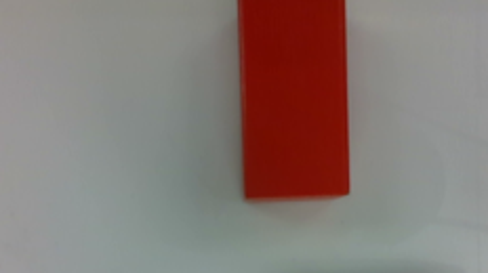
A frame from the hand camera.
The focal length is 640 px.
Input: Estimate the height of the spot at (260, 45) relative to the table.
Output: 2.7 cm
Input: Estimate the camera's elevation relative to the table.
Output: 20.1 cm
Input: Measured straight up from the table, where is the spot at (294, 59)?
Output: 2.7 cm
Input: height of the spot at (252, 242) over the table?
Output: 0.0 cm
